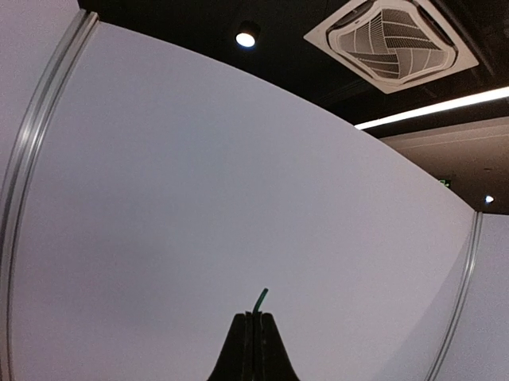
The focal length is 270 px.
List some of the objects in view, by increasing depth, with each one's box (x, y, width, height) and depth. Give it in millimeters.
- white ceiling air conditioner: [305, 0, 174, 94], 1469 mm
- round ceiling spotlight: [235, 21, 25, 27], 1822 mm

